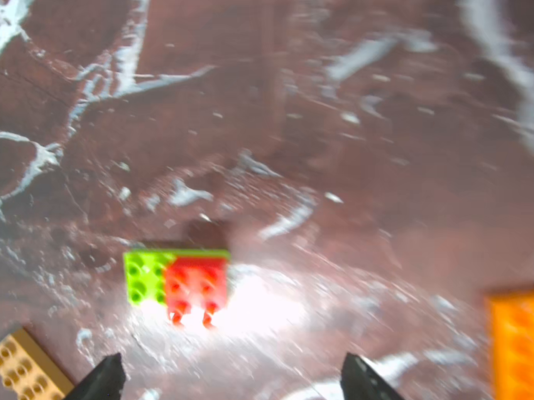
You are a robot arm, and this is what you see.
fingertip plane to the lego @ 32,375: 5.7 cm.
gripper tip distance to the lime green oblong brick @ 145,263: 8.6 cm.
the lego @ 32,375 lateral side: Left.
